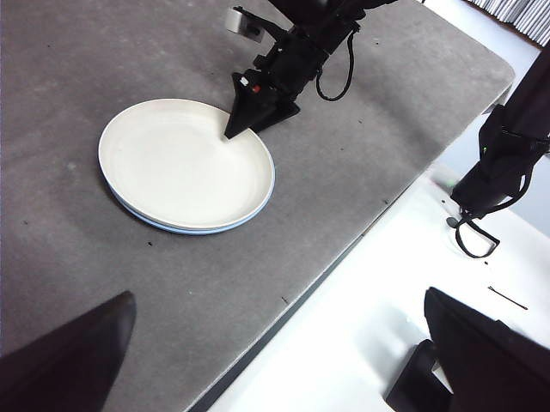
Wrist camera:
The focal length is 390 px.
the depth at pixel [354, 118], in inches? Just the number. 25.4
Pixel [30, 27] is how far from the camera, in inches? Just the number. 22.4
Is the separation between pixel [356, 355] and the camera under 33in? yes
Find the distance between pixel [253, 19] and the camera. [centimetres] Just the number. 47.8
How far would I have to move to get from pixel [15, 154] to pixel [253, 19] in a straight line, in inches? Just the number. 12.5
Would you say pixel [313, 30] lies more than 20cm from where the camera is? yes
